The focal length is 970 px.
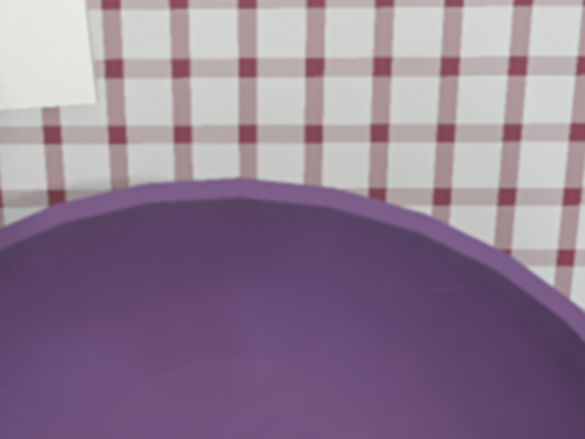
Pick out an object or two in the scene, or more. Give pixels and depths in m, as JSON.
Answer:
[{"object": "bowl", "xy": [199, 396], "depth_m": 0.198}]

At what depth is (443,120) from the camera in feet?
0.61

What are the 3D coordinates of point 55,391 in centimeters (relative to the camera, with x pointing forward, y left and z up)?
(19.5, 4.9, -3.5)

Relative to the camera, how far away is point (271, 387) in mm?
198

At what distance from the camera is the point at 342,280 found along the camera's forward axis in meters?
0.18

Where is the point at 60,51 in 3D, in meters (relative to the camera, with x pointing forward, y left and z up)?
(0.178, 0.043, 0.031)

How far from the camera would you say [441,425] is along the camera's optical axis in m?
0.20

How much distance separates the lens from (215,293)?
0.19 metres

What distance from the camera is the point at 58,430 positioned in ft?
0.65

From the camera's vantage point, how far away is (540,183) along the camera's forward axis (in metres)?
0.19

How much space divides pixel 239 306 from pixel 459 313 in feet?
0.14

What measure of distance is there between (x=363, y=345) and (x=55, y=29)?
0.09 meters

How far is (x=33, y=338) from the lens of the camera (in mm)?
183
